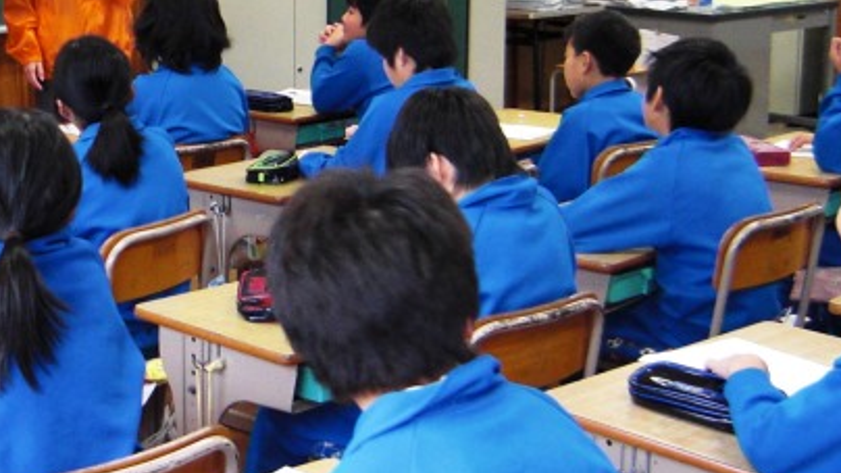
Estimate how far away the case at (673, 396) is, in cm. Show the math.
Edges: (628, 379), (729, 408)
Physical size: about 14.7 cm
Size in pixels = sqrt((729 - 628)^2 + (408 - 379)^2) = 105 px
Focal length: about 1720 px
Distance from the camera = focal length * physical size / size in pixels = 1720 * 14.7 / 105 = 240.8 cm
